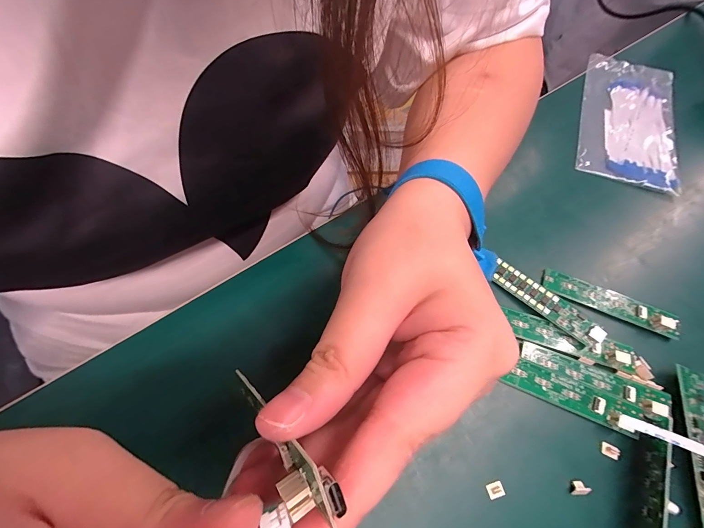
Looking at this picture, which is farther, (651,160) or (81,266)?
(651,160)

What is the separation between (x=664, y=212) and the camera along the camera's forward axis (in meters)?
0.248

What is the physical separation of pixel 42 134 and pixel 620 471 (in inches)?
12.22

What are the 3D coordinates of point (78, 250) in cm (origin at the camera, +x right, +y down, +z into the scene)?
(-13.7, -0.7, 16.4)

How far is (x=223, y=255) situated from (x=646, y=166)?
34.7 centimetres

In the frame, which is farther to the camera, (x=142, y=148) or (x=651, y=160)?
(x=651, y=160)

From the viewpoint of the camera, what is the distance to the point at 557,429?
0.584 ft

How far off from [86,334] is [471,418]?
31.3cm

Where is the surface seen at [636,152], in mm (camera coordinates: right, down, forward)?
(243, -95, 273)

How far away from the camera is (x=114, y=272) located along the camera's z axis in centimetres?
20.2

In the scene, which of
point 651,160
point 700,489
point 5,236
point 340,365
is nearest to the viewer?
point 340,365

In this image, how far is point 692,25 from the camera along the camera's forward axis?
0.406 meters

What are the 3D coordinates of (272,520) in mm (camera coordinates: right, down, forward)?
(-19, 61, 79)

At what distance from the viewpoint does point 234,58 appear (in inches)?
5.92

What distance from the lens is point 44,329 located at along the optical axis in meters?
0.284

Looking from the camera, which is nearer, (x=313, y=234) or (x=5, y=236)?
(x=5, y=236)

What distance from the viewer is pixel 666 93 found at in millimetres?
314

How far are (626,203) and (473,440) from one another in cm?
21.9

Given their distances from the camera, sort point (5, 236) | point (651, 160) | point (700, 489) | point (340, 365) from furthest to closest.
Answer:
point (651, 160) > point (700, 489) > point (5, 236) > point (340, 365)

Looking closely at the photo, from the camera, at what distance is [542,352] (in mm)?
193

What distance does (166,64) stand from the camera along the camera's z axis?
0.461ft

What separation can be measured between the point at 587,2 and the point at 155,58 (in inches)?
32.26

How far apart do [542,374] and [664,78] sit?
0.357 metres
